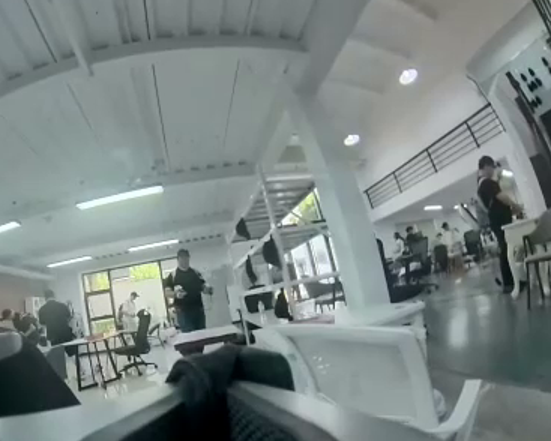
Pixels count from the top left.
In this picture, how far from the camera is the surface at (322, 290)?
Estimated at 265.2 cm.
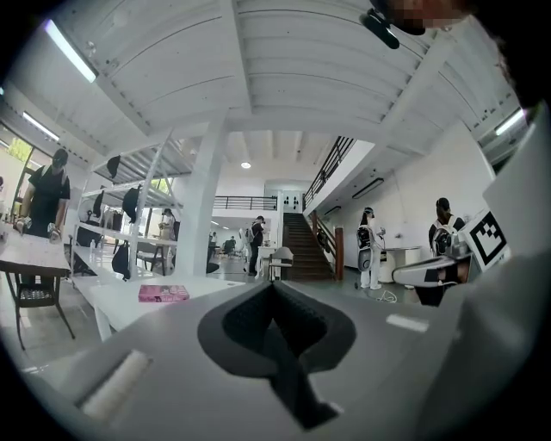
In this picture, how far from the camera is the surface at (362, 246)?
Estimated at 236.9 cm.
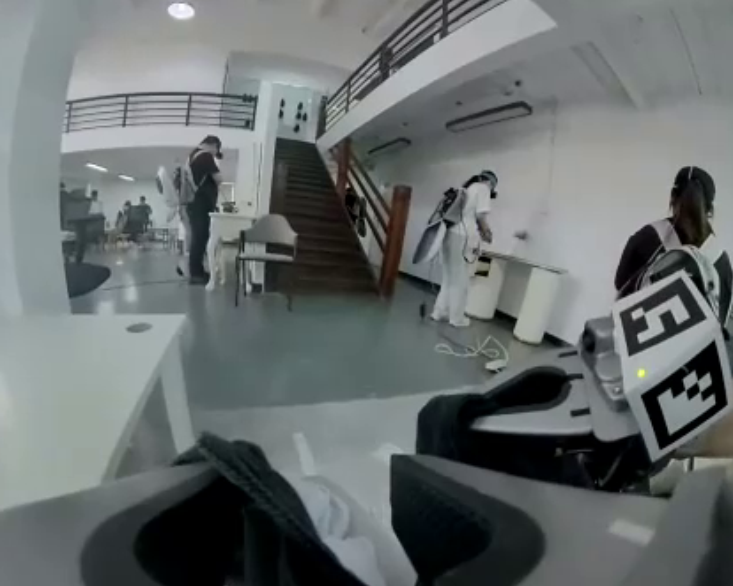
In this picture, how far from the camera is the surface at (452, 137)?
Estimated at 407.5 cm.
